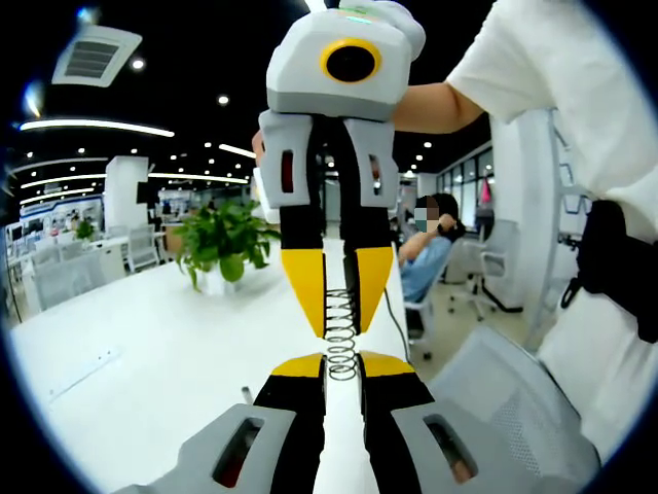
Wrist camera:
Q1. Which is farther away in this picture, the spot at (x=479, y=282) or the spot at (x=439, y=295)?
A. the spot at (x=479, y=282) B. the spot at (x=439, y=295)
A1. B.

Q2. How far does the spot at (x=200, y=377) lie from the point of view of this shot?
A. 0.1 metres B. 0.3 metres
A2. B.

Q3. What's the depth to the spot at (x=514, y=175)?
A. 3.6 metres B. 15.5 metres C. 1.7 metres D. 7.4 metres
A3. C.

Q4. How far apart, point to point, are the spot at (x=495, y=313) and the spot at (x=431, y=374)?
A. 2.1 metres B. 1.2 metres
A4. B.

Q5. How far apart are the spot at (x=200, y=377) and the spot at (x=439, y=295) in real space, point to point?
A. 1.5 metres B. 2.6 metres
A5. B.

Q6. How far off is the spot at (x=352, y=305) from whoever took this picture? Round it.
A6. 0.1 metres.

Q7. What distance separates the spot at (x=352, y=305) from the spot at (x=479, y=282)?
A. 4.6 metres B. 2.4 metres C. 1.3 metres
A7. B.

